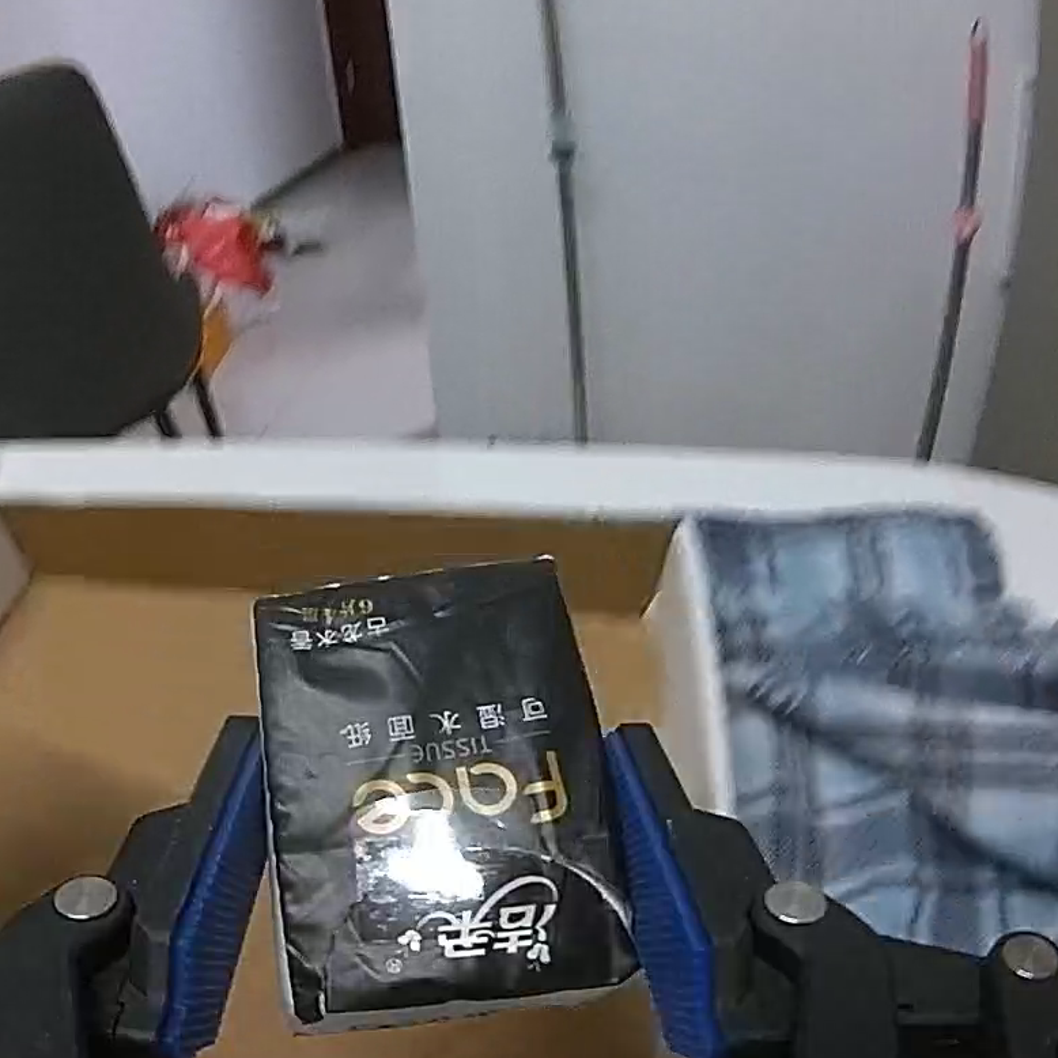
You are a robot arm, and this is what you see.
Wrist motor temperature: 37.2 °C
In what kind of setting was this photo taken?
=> It was taken indoors, in a room with pale walls.
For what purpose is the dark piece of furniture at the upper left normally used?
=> Sitting on
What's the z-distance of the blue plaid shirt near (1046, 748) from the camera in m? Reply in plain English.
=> The blue plaid shirt near (1046, 748) sits about 0.170 m away.
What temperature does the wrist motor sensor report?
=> 37.2 °C
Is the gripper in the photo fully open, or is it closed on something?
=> The gripper is closed on a black pack.
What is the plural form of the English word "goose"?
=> Geese
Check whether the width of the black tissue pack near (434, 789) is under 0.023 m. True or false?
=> False
